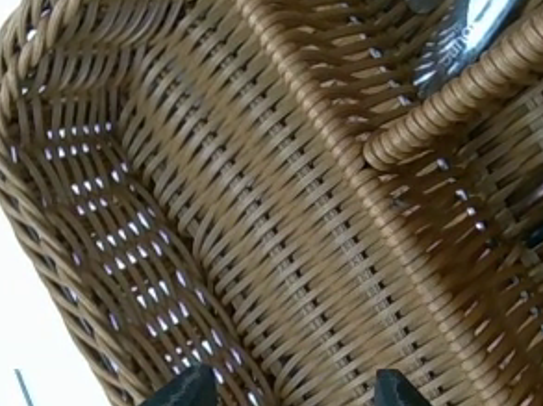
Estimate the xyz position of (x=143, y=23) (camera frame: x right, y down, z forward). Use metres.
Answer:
(-0.043, -0.060, 0.258)

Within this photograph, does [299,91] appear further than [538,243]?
No

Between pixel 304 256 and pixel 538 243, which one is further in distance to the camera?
pixel 304 256

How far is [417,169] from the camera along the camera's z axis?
201 mm

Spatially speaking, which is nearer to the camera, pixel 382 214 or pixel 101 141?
pixel 382 214

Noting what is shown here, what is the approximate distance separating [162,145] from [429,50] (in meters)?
0.11

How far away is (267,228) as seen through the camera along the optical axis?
266mm

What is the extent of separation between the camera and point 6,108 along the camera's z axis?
0.25m

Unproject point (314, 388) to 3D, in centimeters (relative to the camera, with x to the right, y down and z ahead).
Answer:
(1.6, 7.0, 27.0)

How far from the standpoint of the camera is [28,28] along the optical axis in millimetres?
237

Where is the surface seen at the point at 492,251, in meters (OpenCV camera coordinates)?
(0.064, 0.014, 0.208)

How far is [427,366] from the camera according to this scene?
24.1 centimetres

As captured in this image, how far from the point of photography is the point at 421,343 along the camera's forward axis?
242 mm

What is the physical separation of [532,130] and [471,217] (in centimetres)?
3.0

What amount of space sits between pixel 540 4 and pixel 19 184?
17.6 centimetres

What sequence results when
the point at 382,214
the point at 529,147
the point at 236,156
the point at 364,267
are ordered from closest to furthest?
1. the point at 382,214
2. the point at 529,147
3. the point at 364,267
4. the point at 236,156

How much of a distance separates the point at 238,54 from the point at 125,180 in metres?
0.07

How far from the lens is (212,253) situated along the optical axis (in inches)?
11.05

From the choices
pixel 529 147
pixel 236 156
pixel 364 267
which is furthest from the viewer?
pixel 236 156

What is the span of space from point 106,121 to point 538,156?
0.530ft

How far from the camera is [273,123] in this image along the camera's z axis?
256 mm

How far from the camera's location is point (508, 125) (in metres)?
0.21

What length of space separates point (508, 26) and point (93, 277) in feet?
0.52
